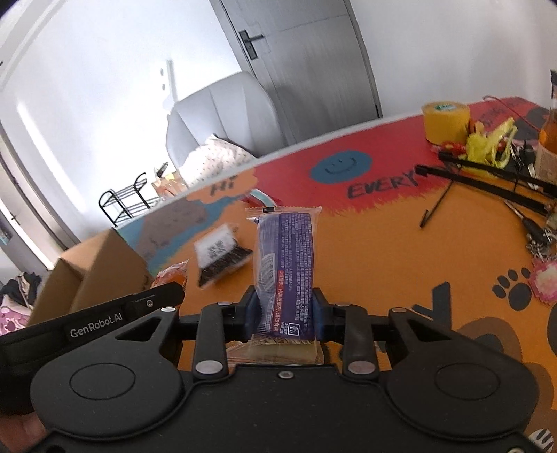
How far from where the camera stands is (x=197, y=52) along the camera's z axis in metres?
1.407

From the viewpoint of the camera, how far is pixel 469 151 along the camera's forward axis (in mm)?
257

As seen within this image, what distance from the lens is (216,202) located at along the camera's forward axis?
42.7cm

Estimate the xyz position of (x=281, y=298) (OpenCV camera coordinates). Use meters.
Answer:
(-0.002, 0.033, 0.123)

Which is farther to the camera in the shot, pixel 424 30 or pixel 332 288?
pixel 424 30

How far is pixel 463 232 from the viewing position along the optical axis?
0.688ft

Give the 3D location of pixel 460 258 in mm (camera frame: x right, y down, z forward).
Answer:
(156, 25, 193)

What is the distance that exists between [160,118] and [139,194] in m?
0.590

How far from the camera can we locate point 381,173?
324 millimetres

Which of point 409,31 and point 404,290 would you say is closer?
point 404,290

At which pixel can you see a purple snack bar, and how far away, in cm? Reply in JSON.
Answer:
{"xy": [286, 268], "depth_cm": 13.0}

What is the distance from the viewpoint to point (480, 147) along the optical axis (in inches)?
9.48

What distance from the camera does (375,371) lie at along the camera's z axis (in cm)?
5.4

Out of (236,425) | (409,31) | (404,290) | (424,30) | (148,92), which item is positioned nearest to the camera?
(236,425)

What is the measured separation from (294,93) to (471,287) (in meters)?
1.808

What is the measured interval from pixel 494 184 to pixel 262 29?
5.759ft

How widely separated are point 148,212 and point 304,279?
519mm

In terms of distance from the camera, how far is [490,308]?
149 mm
